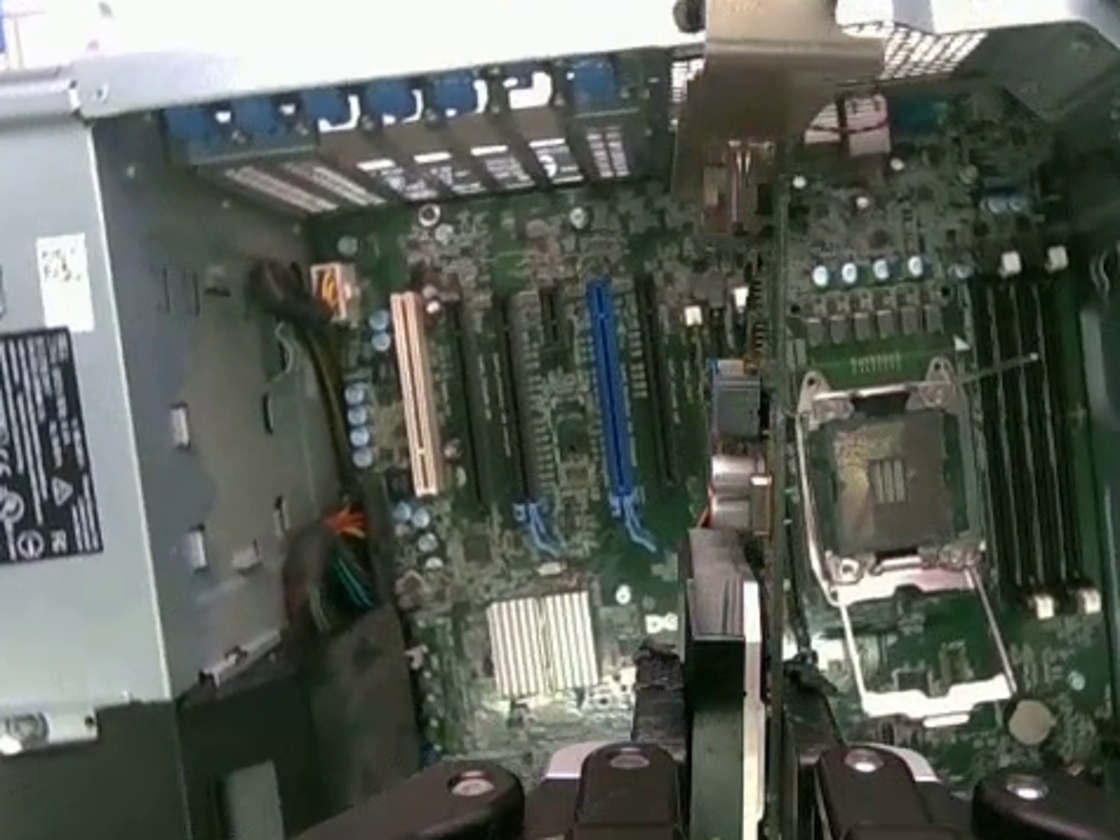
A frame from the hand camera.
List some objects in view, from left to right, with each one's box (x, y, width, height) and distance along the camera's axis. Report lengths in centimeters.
1. blue plastic object: [162, 106, 54, 38], 28.1 cm
2. blue plastic object: [231, 96, 51, 43], 27.9 cm
3. blue plastic object: [299, 89, 52, 38], 27.9 cm
4. green motherboard: [315, 94, 796, 692], 40.2 cm
5. blue plastic object: [362, 80, 54, 40], 27.9 cm
6. blue plastic object: [428, 75, 52, 43], 28.1 cm
7. black memory slot: [445, 301, 49, 205], 40.2 cm
8. black memory slot: [494, 296, 47, 205], 40.1 cm
9. black memory slot: [539, 285, 33, 80], 39.6 cm
10. blue plastic object: [572, 59, 47, 52], 28.2 cm
11. black memory slot: [635, 273, 45, 212], 39.7 cm
12. blue plastic object: [887, 94, 64, 42], 39.2 cm
13. black memory slot: [974, 282, 52, 313], 40.6 cm
14. black memory slot: [998, 282, 49, 309], 40.3 cm
15. black memory slot: [1014, 278, 54, 317], 40.4 cm
16. black memory slot: [1040, 278, 49, 306], 40.2 cm

